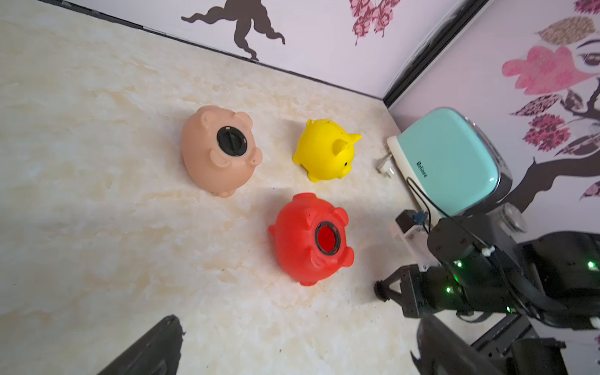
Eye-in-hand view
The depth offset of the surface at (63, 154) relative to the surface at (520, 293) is 47 mm.
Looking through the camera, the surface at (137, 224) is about 312 mm away.
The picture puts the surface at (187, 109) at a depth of 445 mm.
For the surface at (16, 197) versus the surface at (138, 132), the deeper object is the surface at (138, 132).
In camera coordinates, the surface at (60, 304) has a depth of 243 mm.
